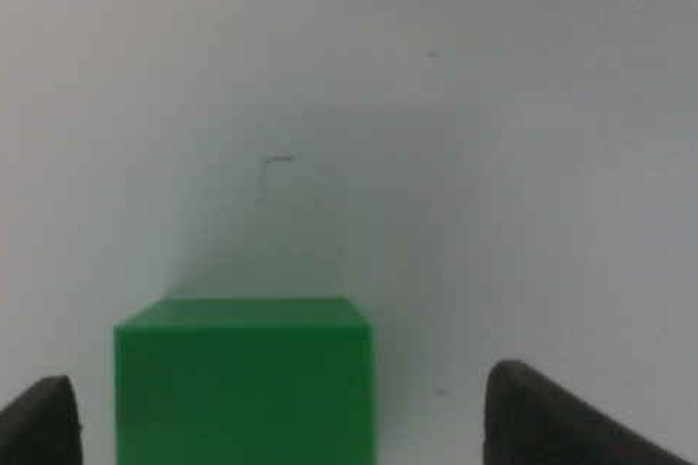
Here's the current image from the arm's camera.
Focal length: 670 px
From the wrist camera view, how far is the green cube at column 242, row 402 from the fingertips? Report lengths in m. 0.020 meters
